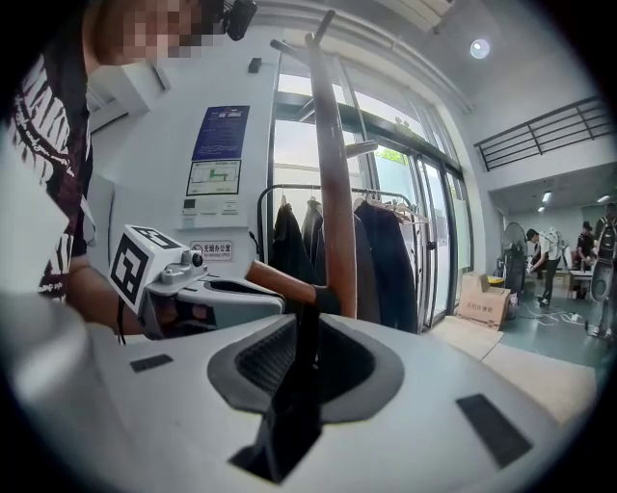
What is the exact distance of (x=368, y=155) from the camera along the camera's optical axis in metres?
1.25

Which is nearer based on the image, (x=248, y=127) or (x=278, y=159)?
(x=248, y=127)

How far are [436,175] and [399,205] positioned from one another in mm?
1889

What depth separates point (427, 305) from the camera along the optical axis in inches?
59.69

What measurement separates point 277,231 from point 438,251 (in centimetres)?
211.8

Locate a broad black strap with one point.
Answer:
[304, 356]

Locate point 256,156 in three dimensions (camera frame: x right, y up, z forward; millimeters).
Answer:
(-287, 504, 728)

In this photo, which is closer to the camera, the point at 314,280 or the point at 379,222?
the point at 314,280

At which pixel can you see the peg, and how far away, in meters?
(281, 280), 0.121 meters

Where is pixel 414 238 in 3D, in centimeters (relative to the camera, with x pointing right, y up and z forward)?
(76.9, 4.9, 91.4)

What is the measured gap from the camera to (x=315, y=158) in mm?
1210

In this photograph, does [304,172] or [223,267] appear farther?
[304,172]

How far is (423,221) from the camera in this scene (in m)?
0.71

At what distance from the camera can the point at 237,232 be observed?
27.82 inches

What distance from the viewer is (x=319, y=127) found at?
0.15 m

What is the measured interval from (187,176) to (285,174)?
724mm

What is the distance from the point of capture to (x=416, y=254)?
2.980 feet

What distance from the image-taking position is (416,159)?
151.0cm

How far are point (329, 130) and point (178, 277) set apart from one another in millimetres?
241
